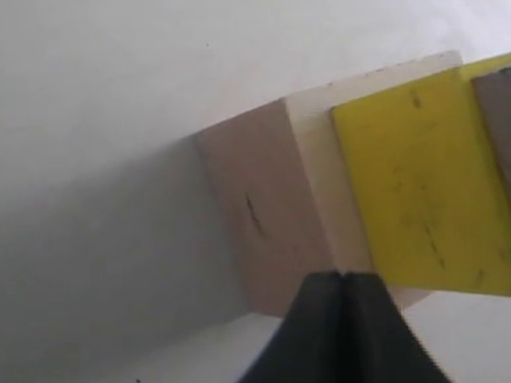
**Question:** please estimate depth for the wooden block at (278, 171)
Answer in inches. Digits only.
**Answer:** 8.5

